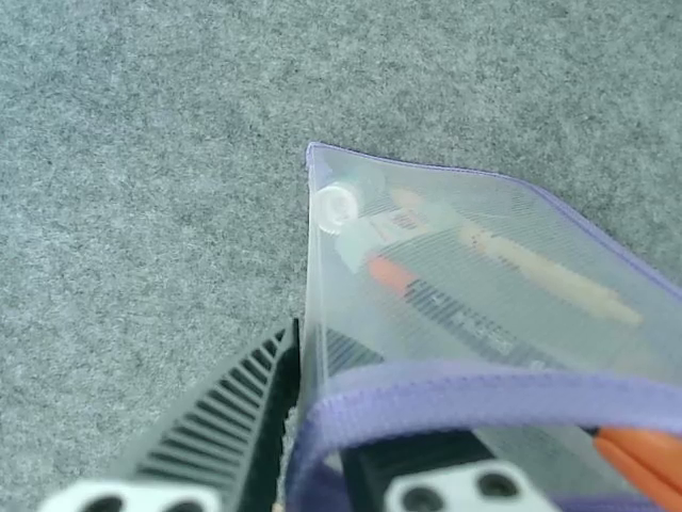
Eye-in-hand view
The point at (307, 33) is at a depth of 282 mm.
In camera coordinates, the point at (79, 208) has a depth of 266 mm.
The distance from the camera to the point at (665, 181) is 289 mm.
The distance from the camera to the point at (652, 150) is 290 mm.
